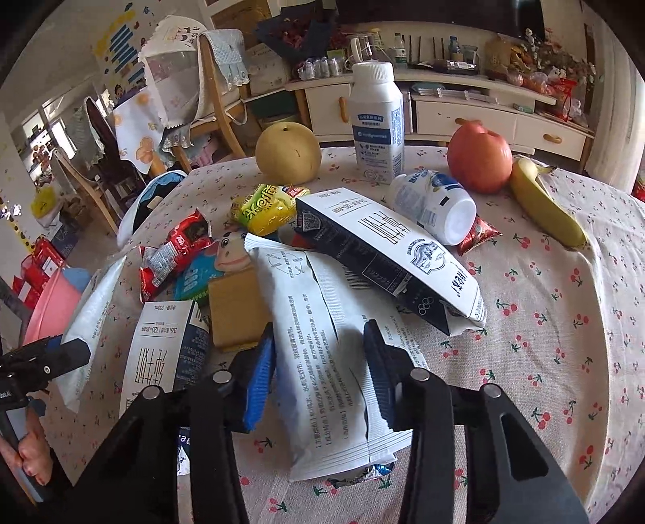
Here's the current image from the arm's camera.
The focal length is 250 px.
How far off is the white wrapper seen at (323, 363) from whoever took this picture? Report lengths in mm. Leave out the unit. 107
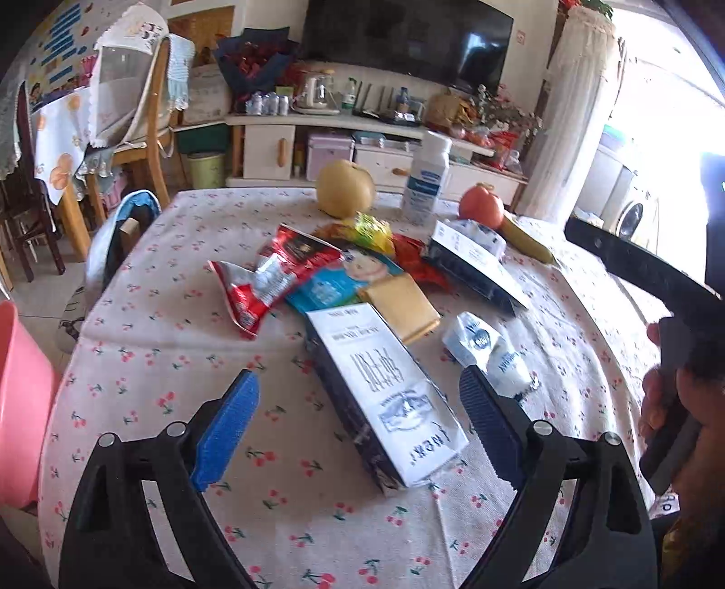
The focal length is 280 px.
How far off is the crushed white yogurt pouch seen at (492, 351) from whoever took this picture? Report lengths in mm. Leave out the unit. 218
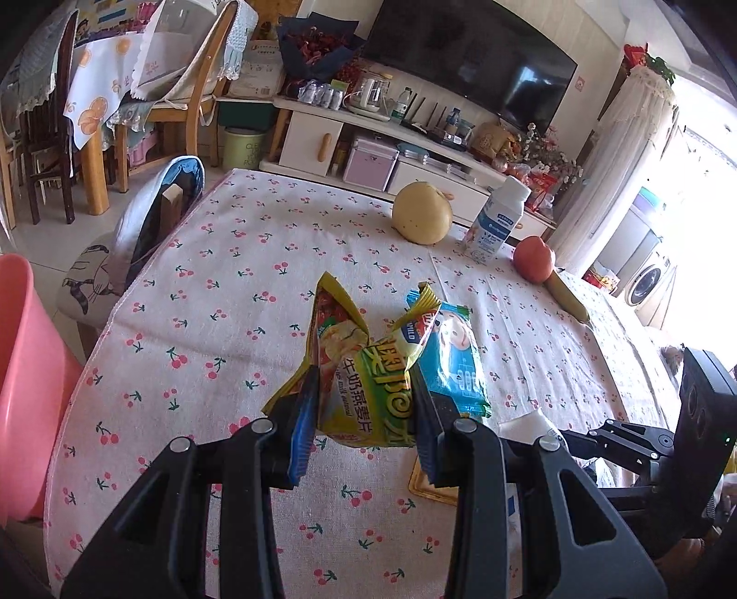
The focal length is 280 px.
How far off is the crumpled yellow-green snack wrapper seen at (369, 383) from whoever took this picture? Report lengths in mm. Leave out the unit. 98
